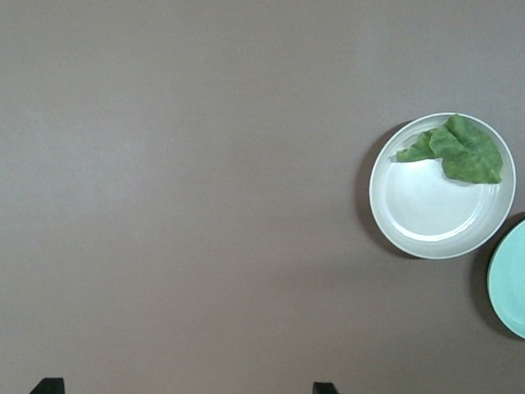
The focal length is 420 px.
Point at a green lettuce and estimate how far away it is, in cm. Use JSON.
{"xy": [468, 152], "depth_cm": 54.2}
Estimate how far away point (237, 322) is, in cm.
62.7
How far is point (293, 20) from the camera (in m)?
0.564
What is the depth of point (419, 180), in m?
0.585
